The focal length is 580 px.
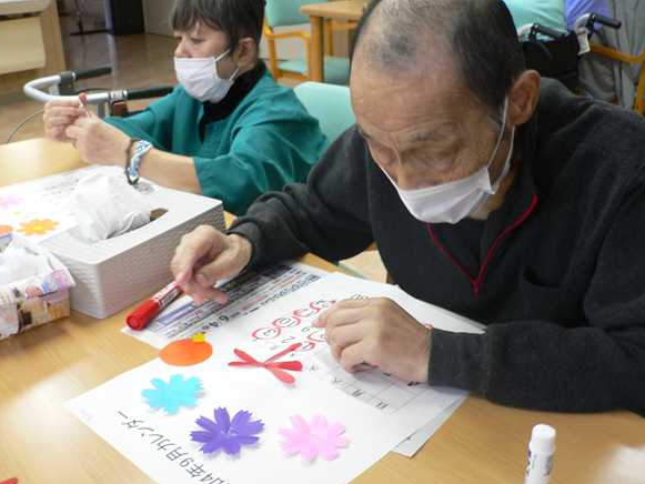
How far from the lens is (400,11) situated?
30.1 inches

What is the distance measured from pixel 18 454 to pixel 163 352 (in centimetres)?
24

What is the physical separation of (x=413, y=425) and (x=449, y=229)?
1.34 ft

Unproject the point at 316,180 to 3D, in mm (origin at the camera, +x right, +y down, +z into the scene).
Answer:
(-12, -130, 1239)

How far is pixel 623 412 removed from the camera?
29.7 inches

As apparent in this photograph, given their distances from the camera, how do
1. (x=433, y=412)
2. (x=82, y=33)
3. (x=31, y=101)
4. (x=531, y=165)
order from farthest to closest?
(x=82, y=33), (x=31, y=101), (x=531, y=165), (x=433, y=412)

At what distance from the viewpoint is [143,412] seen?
75 centimetres

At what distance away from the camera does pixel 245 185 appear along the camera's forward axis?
146 cm

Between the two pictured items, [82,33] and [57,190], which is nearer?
[57,190]

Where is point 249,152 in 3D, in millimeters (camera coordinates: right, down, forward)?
(-189, -230, 1507)

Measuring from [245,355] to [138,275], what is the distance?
0.28 meters

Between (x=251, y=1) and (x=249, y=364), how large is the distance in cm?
117

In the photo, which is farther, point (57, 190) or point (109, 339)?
point (57, 190)

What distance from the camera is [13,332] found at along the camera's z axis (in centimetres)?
90

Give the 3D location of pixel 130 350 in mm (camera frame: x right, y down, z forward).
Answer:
(-294, 165, 886)

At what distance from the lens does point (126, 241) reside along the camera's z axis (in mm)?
1000

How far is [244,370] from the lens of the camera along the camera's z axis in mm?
827

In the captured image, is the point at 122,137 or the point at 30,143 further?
the point at 30,143

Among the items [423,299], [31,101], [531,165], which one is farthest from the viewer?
[31,101]

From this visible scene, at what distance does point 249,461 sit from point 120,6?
376 inches

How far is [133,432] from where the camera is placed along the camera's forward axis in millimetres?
717

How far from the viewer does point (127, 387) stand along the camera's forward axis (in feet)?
2.61

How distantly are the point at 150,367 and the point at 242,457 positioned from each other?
235mm
